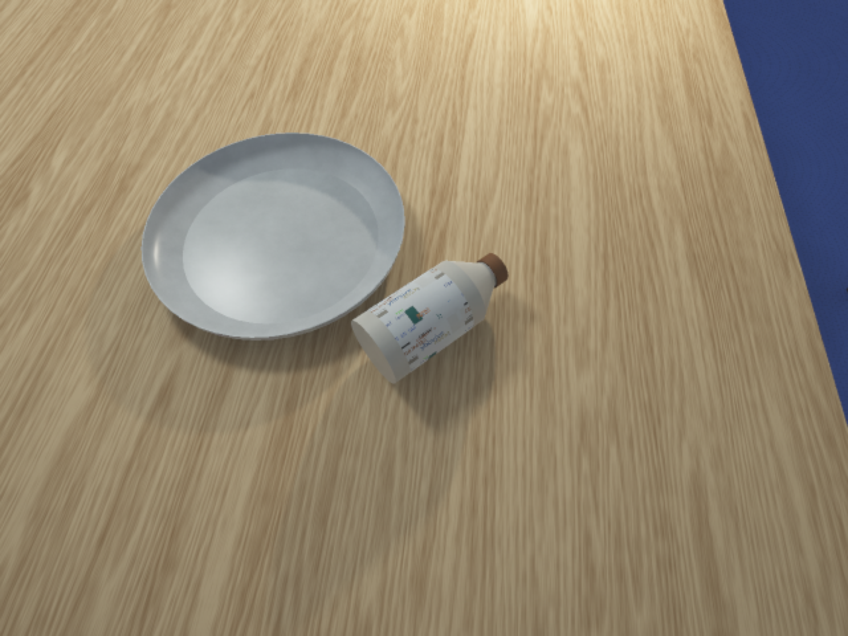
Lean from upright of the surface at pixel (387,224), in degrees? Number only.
62

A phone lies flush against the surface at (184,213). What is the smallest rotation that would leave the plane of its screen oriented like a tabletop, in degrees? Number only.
27

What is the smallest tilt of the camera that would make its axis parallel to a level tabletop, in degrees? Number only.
61

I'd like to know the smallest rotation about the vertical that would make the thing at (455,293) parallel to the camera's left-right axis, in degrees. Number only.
38

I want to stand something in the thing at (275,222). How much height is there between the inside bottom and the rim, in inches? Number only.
1

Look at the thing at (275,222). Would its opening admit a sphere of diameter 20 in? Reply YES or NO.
NO

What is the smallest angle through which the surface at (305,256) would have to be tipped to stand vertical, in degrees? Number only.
90

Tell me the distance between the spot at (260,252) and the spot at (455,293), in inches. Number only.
9

